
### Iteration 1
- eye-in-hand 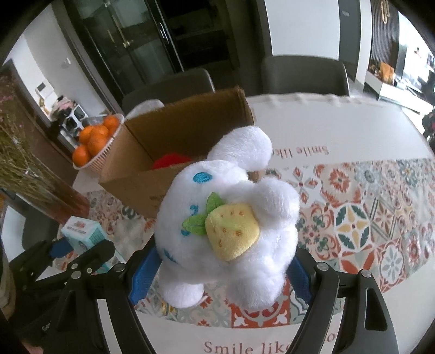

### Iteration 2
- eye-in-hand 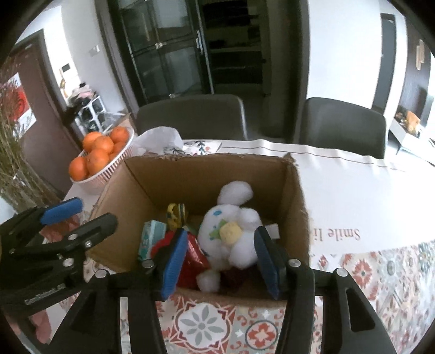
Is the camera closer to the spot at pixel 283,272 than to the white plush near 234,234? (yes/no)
Yes.
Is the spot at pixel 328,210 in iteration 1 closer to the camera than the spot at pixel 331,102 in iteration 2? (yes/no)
Yes.
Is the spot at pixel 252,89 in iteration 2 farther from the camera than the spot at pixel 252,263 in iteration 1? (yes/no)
Yes.
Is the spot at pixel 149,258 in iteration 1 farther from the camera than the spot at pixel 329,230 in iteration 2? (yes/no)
No.
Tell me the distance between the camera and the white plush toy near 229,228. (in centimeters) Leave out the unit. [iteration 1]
7.1
